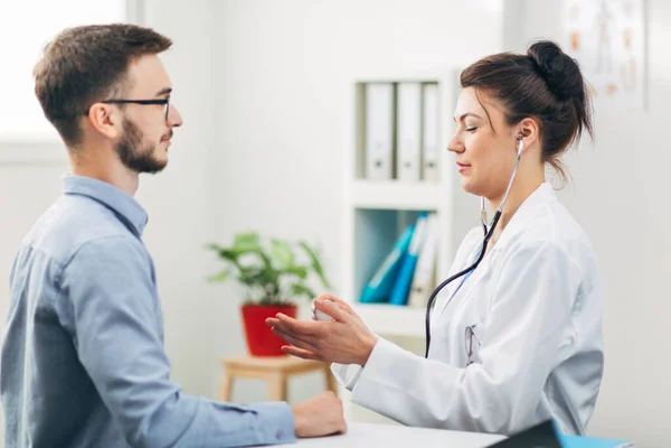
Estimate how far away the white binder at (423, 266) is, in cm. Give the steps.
Endpoints: (436, 213), (414, 307)
Real span ≈ 35.3 cm
Apparent span = sqrt((436 - 414)^2 + (307 - 213)^2) = 97 px
Focal length ≈ 990 px
Depth = focal length * real span / apparent span = 990 * 35.3 / 97 = 360.3 cm
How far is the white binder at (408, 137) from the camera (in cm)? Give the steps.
Endpoints: (408, 82), (407, 181)
Real span ≈ 36.2 cm
Apparent span = sqrt((408 - 407)^2 + (181 - 82)^2) = 99 px
Depth = focal length * real span / apparent span = 990 * 36.2 / 99 = 362.0 cm
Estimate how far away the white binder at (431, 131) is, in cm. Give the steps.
Endpoints: (431, 82), (430, 181)
Real span ≈ 35.9 cm
Apparent span = sqrt((431 - 430)^2 + (181 - 82)^2) = 99 px
Depth = focal length * real span / apparent span = 990 * 35.9 / 99 = 359.0 cm
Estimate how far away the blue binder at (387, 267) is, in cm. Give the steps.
Endpoints: (410, 225), (371, 303)
Real span ≈ 32.9 cm
Apparent span = sqrt((410 - 371)^2 + (303 - 225)^2) = 87 px
Depth = focal length * real span / apparent span = 990 * 32.9 / 87 = 374.4 cm
